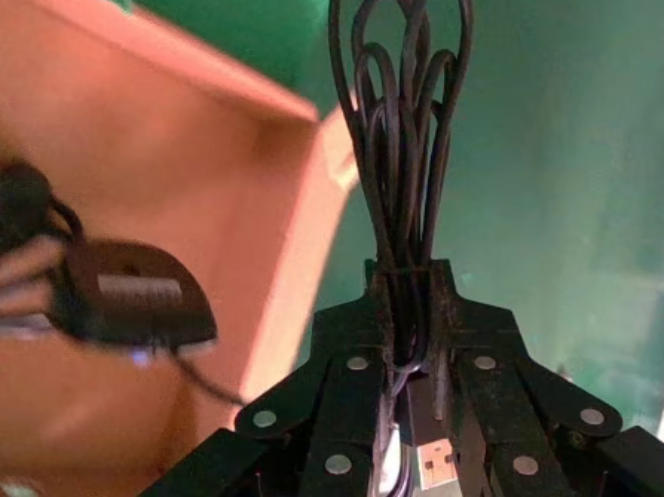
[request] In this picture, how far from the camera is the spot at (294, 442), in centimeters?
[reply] Approximately 10 centimeters
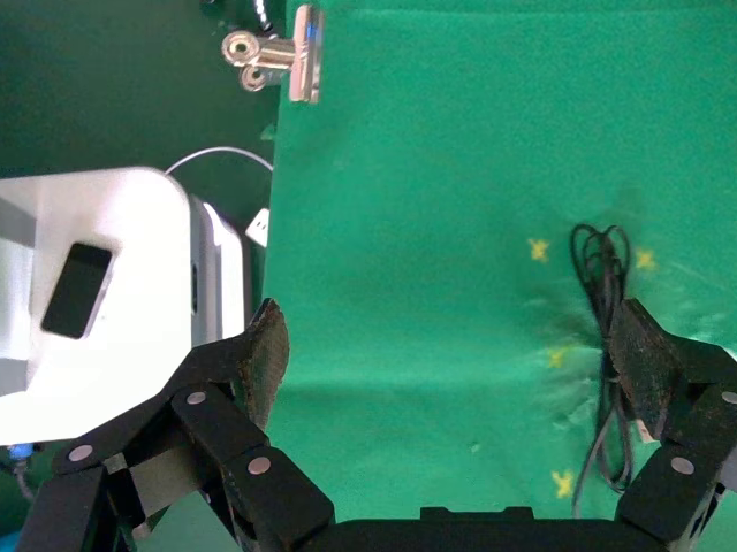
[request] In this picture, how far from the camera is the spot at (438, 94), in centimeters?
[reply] Approximately 34 centimeters
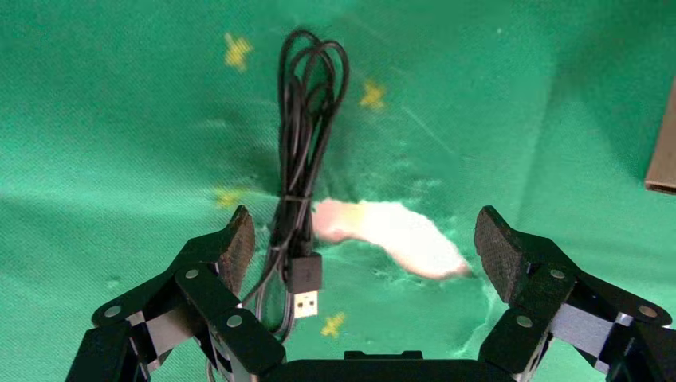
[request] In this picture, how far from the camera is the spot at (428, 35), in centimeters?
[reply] Approximately 16 centimeters
